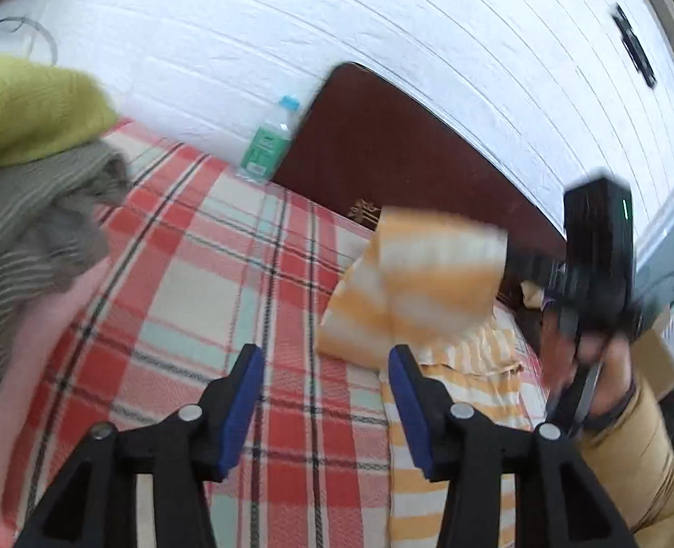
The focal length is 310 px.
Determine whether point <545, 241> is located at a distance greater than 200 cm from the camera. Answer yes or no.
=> No.
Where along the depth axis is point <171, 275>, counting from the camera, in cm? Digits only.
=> 28.7
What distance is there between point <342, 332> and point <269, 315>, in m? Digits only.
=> 0.079
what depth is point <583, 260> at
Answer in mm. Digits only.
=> 152
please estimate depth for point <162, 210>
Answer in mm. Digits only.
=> 339
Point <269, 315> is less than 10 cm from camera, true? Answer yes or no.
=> No.
